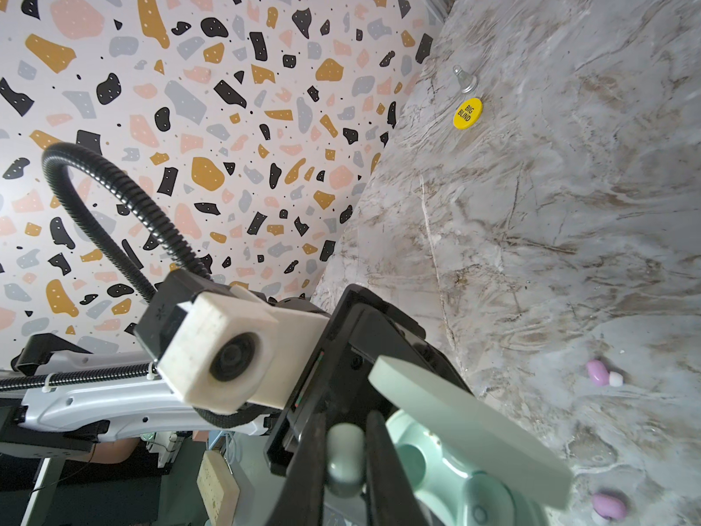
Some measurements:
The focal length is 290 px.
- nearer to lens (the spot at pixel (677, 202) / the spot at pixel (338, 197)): spot at pixel (677, 202)
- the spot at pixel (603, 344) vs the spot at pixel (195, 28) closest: spot at pixel (603, 344)
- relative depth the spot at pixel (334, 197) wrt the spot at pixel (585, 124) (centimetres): 37.4
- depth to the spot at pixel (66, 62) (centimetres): 44.7
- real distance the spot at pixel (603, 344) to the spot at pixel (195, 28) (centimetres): 71.4
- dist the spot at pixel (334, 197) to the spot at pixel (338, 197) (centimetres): 1.3
